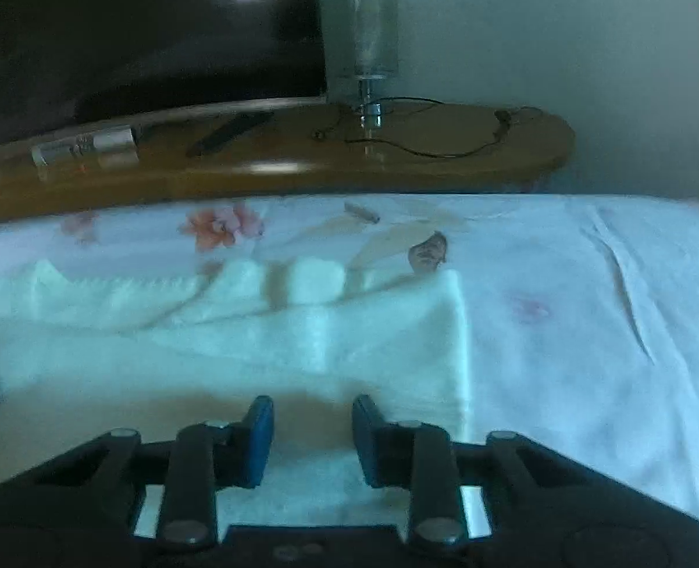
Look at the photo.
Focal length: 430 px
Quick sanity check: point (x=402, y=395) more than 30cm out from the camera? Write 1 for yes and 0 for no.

0

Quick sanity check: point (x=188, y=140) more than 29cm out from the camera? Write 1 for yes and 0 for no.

1

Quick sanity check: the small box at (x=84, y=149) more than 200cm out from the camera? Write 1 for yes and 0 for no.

0

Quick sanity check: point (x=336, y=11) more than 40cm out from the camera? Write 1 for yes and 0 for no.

1

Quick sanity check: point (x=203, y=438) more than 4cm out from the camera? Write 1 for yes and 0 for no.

1

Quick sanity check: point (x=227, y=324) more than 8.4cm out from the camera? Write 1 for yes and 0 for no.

1

